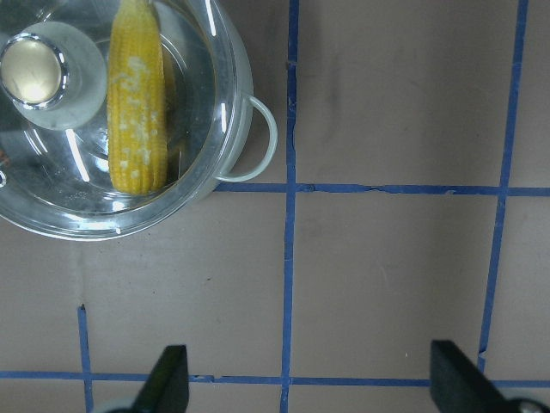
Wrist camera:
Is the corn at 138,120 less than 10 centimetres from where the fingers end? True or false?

false

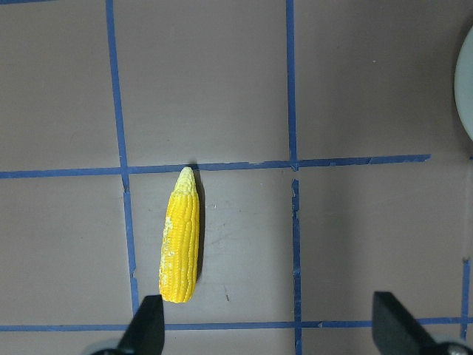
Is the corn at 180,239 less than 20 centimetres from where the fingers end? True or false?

false

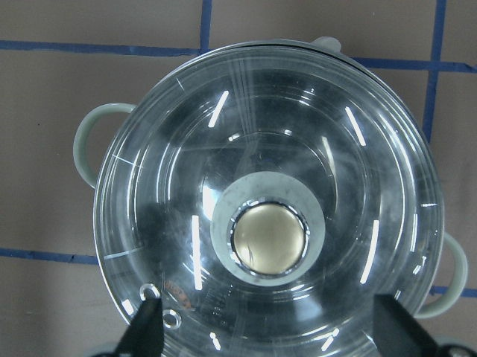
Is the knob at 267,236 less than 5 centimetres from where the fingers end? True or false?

true

